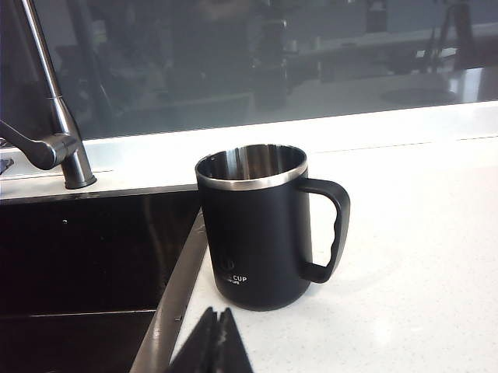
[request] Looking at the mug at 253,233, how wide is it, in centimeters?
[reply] 10.6 centimeters.
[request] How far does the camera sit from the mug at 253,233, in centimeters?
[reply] 24.1 centimeters.
